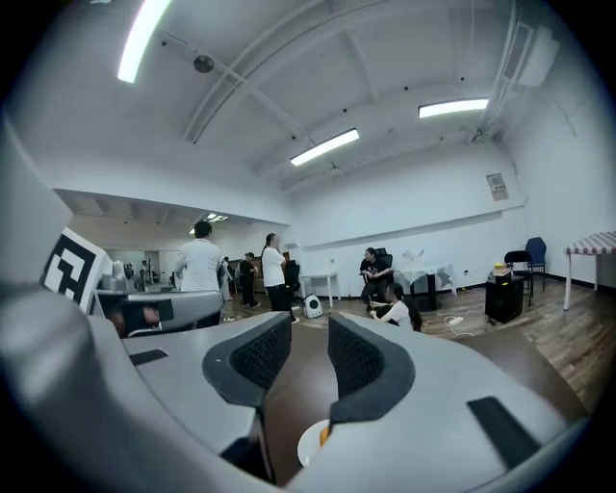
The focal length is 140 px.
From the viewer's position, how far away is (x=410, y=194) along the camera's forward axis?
2.769 meters

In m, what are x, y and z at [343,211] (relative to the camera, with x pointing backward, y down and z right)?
(-3.636, -0.795, 0.843)

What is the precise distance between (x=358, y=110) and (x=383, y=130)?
742mm

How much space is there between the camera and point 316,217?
406.0 centimetres

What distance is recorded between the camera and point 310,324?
2.450 m

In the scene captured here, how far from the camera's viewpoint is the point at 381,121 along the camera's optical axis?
2.164m

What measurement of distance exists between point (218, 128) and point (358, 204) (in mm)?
3381

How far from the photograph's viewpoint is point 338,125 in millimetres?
2336

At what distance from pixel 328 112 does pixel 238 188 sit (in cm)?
234.2

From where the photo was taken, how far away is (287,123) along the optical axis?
219.8cm

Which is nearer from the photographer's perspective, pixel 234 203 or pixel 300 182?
pixel 234 203

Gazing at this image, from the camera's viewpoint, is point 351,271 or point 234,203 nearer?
point 234,203

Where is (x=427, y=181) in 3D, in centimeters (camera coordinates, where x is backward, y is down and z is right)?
(-254.2, -132.7, 256.0)

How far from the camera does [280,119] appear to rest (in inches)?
83.15

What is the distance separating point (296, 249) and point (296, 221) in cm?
85.0

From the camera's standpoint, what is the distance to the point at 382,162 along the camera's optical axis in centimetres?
305.5

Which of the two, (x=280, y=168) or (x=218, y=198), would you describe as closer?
(x=218, y=198)

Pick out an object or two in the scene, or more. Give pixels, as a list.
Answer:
- plate [310,445]
